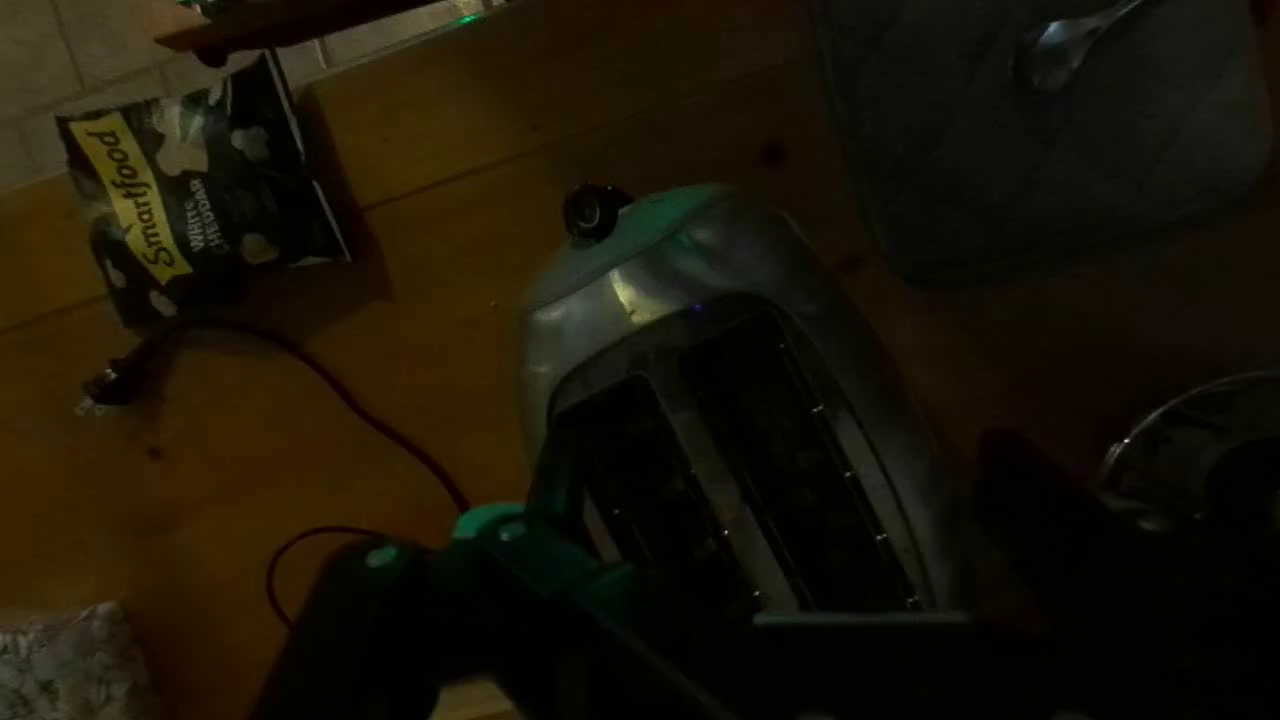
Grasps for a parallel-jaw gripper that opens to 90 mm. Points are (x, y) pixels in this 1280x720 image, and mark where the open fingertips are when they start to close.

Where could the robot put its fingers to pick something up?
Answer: [[91, 348], [164, 402]]

